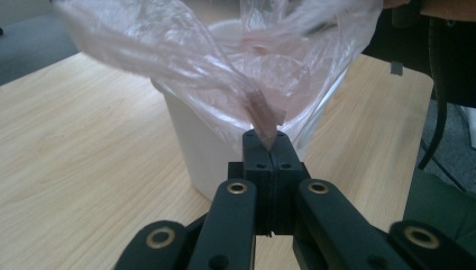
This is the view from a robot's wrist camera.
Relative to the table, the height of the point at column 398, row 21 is 158 mm.
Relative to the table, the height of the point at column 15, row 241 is 0 mm.
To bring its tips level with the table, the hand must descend 167 mm.
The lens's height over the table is 254 mm.
